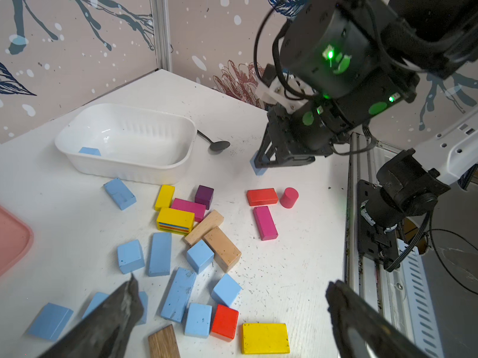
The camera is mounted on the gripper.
Moving the red block @ x=224, y=327 over to the pink tray @ x=1, y=244 requires a horizontal shift in the frame to the left.
In image terms, the vertical direction the red block @ x=224, y=327 must move to reach the pink tray @ x=1, y=244 is up.
